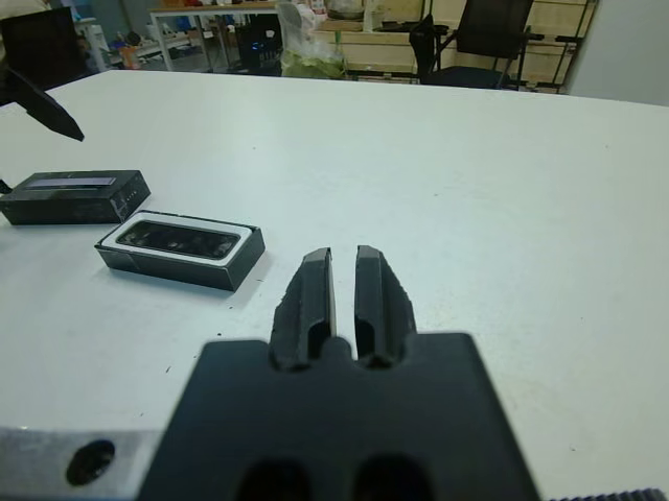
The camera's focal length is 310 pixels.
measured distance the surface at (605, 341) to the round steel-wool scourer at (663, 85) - no round steel-wool scourer in view
